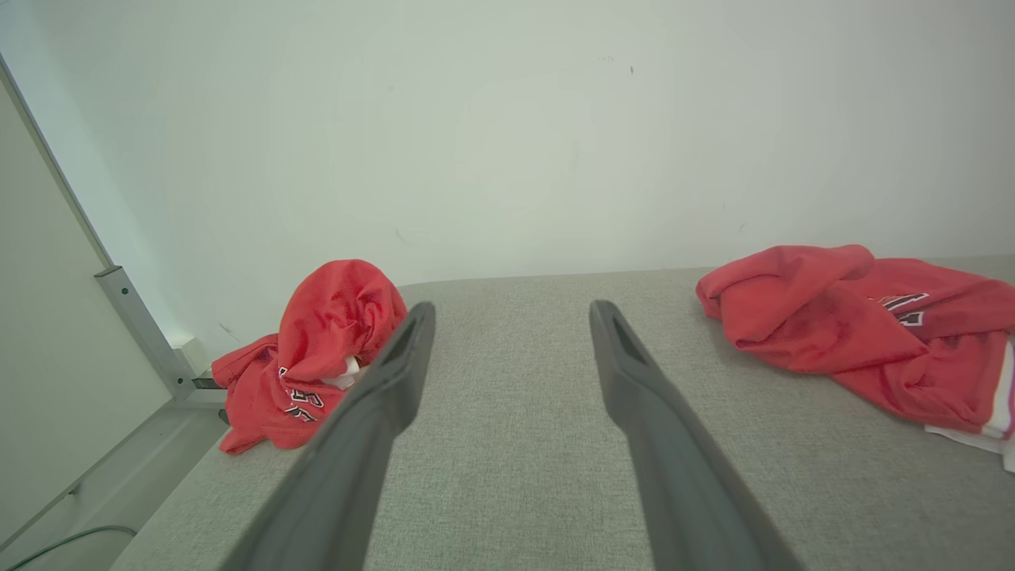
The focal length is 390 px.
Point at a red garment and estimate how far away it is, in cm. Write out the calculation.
Position in the image: (343, 316)
Edge pixels: (231, 428), (390, 283)
Size in the image = sqrt((390 - 231)^2 + (428 - 283)^2) = 215 px
Real size ≈ 18.5 cm
Depth = focal length * real size / size in the image = 390 * 18.5 / 215 = 33.6 cm
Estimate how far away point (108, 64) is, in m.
0.632
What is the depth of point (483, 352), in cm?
37.9
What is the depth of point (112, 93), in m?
0.657
